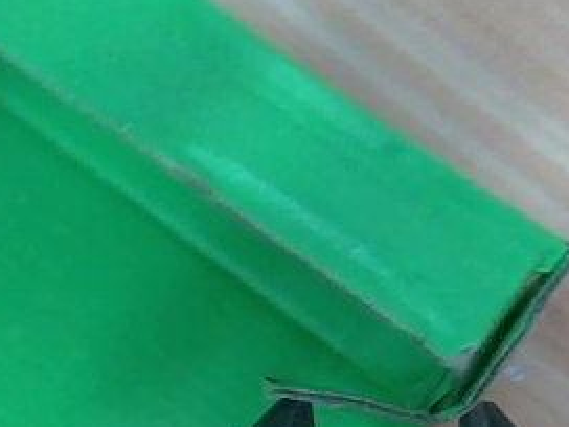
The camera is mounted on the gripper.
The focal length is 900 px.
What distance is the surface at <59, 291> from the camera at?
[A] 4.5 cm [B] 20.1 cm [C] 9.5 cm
B
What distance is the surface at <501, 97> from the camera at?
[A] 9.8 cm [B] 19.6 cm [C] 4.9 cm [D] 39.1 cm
B
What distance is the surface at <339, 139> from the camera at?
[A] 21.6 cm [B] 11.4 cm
B
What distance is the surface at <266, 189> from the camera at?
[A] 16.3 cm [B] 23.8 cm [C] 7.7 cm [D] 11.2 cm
D
